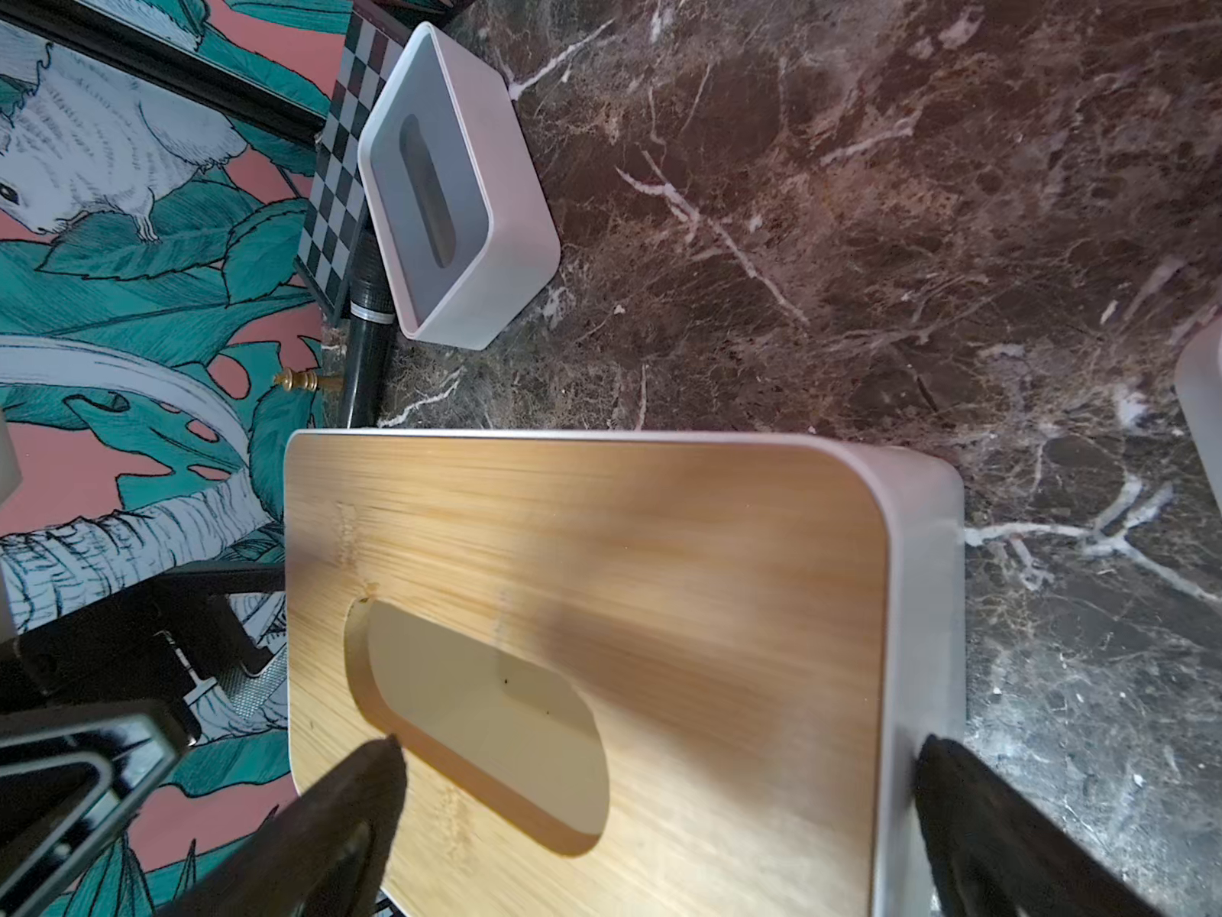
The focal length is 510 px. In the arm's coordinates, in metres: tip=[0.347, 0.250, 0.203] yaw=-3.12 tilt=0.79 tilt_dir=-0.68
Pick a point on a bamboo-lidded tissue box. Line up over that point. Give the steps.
Bamboo-lidded tissue box: pixel (647, 632)
Spot straight below the gripper: (656, 765)
Error right in the image ≈ -0.001 m
Error up in the image ≈ 0.023 m
Image right, in the arm's axes = (cos(yaw), sin(yaw)) = (cos(-3.12), sin(-3.12)) = (-1.000, -0.022)
Image up, in the arm's axes = (-sin(yaw), cos(yaw)) = (0.022, -1.000)
Move = error right × image right + error up × image up = -0.001 × (-1.000, -0.022) + 0.023 × (0.022, -1.000) = (0.002, -0.023) m
New position = tip + move = (0.347, 0.250) + (0.002, -0.023) = (0.349, 0.227) m
Length of the move = √(0.002² + (-0.023)²) = 0.023 m
Lined up already (within 0.02 m)? 0.023 ≥ 0.02, so no
